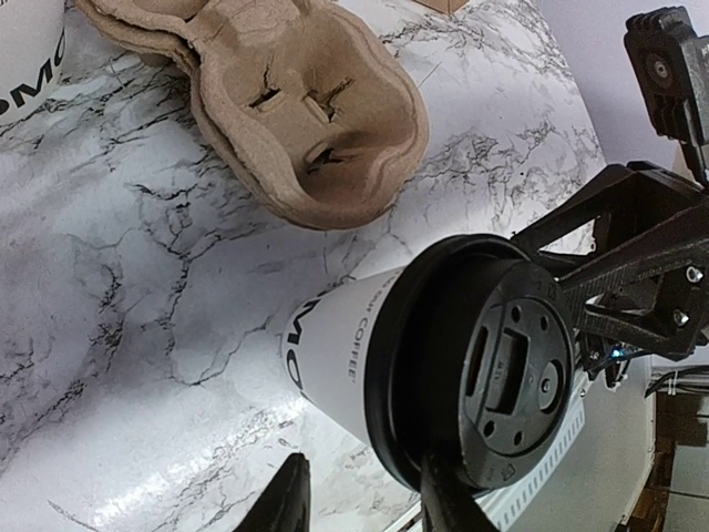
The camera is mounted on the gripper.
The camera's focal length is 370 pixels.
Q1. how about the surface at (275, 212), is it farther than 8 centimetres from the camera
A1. Yes.

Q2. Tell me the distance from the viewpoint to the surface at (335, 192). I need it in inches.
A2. About 6.7 inches from the camera.

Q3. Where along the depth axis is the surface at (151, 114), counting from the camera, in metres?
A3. It's about 0.158 metres away.

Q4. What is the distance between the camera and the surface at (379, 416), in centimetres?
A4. I'd say 9.3 centimetres.

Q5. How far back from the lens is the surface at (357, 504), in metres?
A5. Roughly 0.203 metres.

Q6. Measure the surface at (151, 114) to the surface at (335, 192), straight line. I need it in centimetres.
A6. About 10.5 centimetres apart.

